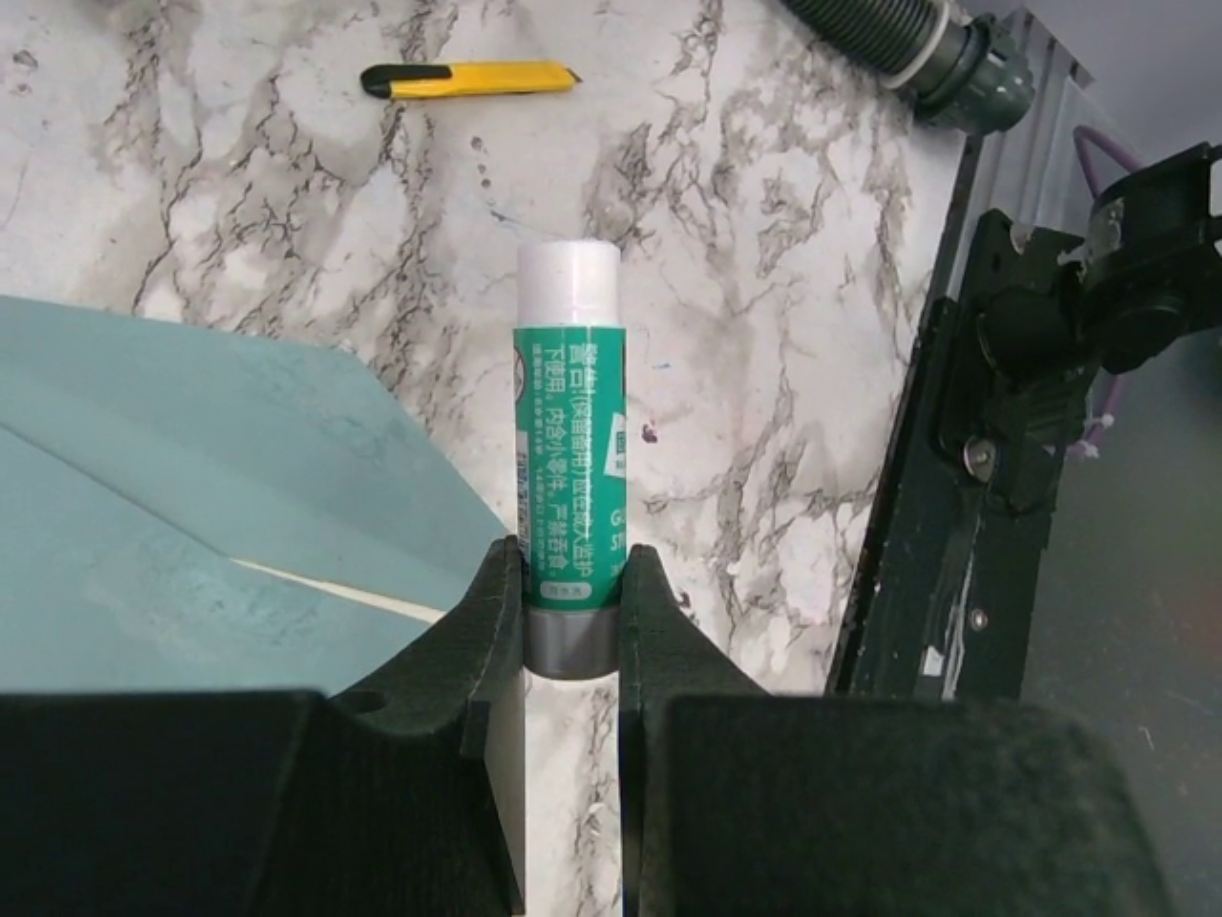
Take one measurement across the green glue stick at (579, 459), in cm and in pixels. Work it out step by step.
Real size ≈ 1.8 cm
Edges: (516, 459), (625, 459)
Size in pixels = 625 - 516 = 109 px
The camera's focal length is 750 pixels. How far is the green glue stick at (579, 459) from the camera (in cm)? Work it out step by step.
Depth = focal length · real size / size in pixels = 750 · 1.8 / 109 = 12.4 cm
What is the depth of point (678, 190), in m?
0.396
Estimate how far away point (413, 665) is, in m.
0.087
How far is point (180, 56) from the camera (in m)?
0.290
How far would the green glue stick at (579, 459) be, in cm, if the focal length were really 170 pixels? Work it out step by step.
Depth = focal length · real size / size in pixels = 170 · 1.8 / 109 = 2.8 cm
